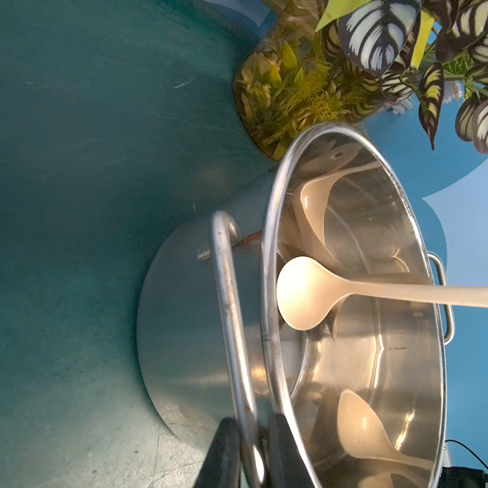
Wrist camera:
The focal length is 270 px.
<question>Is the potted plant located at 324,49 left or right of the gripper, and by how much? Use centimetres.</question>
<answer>right by 7.0 centimetres</answer>
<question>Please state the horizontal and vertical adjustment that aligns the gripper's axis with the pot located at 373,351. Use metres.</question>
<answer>right by 0.135 metres / down by 0.149 metres</answer>
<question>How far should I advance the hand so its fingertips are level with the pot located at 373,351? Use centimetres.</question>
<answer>17.4 centimetres</answer>
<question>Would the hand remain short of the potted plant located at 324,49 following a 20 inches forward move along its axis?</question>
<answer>nope</answer>
